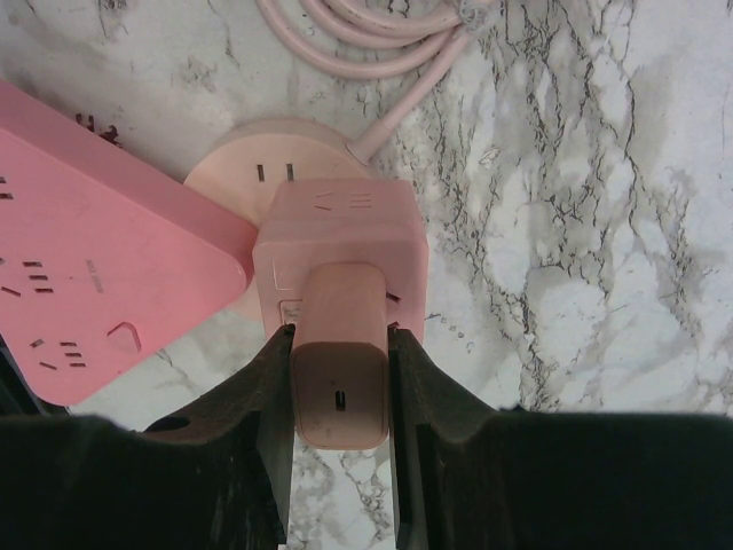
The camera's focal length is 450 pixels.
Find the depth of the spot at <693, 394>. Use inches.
about 12.6 inches
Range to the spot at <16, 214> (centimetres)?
about 16.9 centimetres
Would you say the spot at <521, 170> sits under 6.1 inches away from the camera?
no
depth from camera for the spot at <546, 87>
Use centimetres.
about 20.7 centimetres
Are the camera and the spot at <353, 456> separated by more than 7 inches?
yes
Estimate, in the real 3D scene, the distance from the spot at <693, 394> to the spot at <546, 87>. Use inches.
about 10.1 inches
